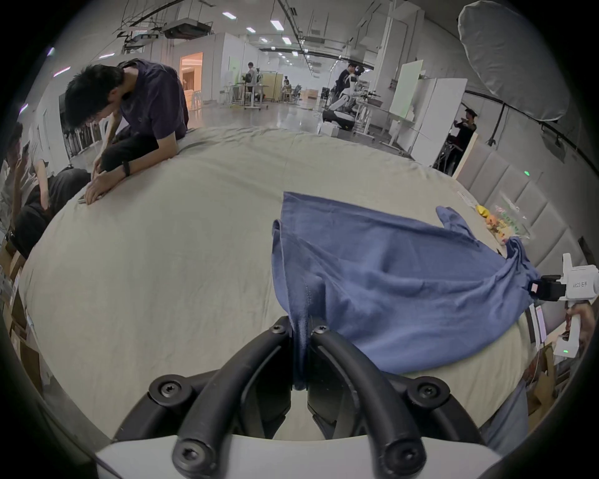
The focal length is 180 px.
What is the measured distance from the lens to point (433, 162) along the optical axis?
2.064 m

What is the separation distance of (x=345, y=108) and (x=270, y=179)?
3.983 meters

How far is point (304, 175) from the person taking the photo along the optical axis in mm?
455

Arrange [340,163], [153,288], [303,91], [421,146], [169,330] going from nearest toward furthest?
[169,330] < [153,288] < [340,163] < [421,146] < [303,91]

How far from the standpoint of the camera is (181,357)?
0.146 meters

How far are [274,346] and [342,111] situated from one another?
4.325m

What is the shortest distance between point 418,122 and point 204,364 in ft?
13.457

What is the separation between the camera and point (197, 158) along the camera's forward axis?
47.2 cm

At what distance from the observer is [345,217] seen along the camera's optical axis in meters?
0.329

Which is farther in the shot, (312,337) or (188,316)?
(188,316)

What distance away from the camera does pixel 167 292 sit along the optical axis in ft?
0.641

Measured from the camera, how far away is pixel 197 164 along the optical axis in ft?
1.450

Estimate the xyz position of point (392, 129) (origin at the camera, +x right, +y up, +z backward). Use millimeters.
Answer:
(2292, 2714, -3442)

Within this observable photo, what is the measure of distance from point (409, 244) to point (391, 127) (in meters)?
4.799

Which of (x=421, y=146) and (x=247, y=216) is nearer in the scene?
(x=247, y=216)

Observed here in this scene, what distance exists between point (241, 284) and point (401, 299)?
231mm

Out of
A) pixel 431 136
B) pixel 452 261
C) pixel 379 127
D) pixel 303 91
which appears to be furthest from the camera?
pixel 303 91

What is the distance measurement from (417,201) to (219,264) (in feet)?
1.875

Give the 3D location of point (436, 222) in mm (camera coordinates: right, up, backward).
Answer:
(399, 51, -418)

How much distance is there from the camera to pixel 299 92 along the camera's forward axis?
481.4cm

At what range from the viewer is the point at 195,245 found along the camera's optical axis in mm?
256

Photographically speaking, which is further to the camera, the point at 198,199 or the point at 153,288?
the point at 198,199

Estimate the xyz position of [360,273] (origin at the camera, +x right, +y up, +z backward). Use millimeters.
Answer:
(88, -48, -244)
